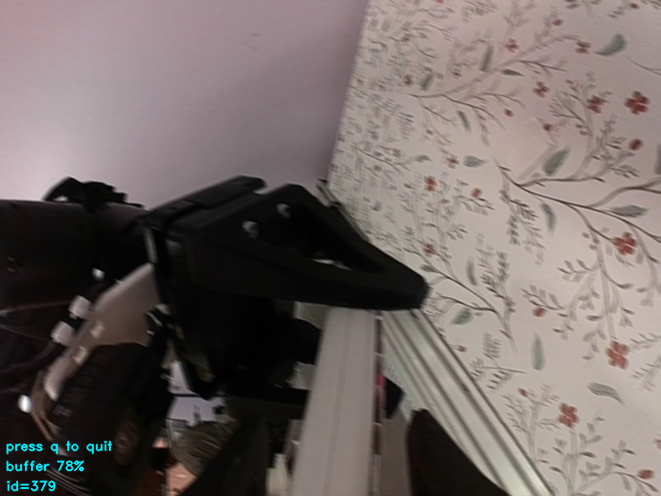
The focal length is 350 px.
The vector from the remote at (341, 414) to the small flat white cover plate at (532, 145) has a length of 269 millimeters.
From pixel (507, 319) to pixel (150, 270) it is 274 millimeters.
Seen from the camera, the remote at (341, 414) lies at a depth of 81 millimeters.
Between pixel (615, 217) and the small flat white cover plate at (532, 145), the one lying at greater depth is the small flat white cover plate at (532, 145).
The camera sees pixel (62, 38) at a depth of 469 millimeters.
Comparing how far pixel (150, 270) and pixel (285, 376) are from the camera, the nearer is pixel (150, 270).
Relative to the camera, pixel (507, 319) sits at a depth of 277 millimeters.
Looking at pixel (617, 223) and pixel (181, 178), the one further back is pixel (181, 178).
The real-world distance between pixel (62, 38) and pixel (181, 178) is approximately 410 millimeters.
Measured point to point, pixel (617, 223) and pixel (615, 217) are 5 millimeters apart.
